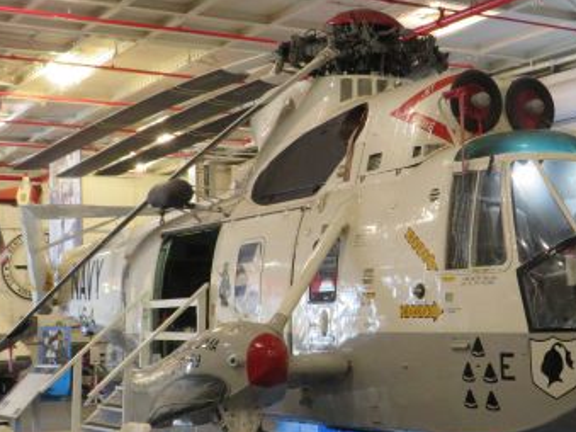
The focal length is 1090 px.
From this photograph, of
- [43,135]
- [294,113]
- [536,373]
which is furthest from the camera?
[43,135]

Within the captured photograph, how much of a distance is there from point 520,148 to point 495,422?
1773 mm

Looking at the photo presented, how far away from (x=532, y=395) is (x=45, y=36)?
392 inches

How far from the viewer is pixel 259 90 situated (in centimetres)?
1077

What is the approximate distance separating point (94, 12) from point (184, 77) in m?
2.85

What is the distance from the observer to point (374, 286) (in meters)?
7.63

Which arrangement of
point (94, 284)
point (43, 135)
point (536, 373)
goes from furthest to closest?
point (43, 135)
point (94, 284)
point (536, 373)

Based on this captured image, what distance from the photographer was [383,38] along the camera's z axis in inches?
376

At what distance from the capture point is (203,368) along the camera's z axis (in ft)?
24.9

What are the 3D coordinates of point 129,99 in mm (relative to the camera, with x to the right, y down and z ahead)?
(-2517, -1863, 17744)

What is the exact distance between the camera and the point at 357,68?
375 inches

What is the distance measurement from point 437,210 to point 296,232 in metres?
1.66

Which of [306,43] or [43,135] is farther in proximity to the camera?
[43,135]

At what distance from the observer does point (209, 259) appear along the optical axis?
11.2 meters

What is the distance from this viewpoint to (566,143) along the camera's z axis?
7080mm

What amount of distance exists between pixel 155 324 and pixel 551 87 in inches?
273

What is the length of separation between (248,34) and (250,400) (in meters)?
7.34

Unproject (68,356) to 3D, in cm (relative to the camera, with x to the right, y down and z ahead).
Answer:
(-254, 164, 1293)

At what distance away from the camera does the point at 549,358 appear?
6.44 m

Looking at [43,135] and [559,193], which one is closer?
[559,193]

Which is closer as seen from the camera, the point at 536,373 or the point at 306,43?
the point at 536,373

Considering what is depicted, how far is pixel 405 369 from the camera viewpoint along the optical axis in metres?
7.33

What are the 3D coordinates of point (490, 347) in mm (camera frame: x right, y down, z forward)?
(1263, 824, 6719)
